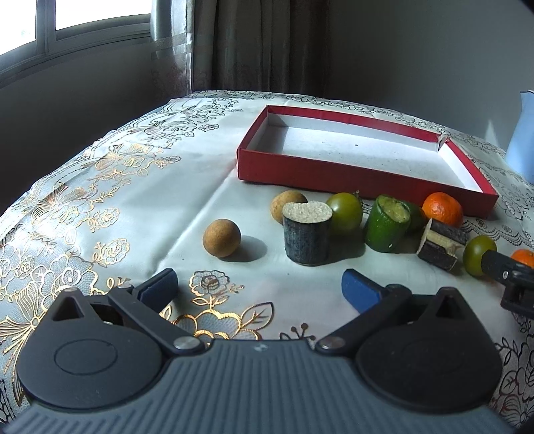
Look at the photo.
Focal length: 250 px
Is the brown round fruit @ (221,238) small enough across to fit a 0.01 metres opening?

no

Which of the green fruit @ (347,211) or the shallow red box is the shorter distance from the camera? Reply in plain English.

Checking the green fruit @ (347,211) against the shallow red box, the one with less depth is the green fruit.

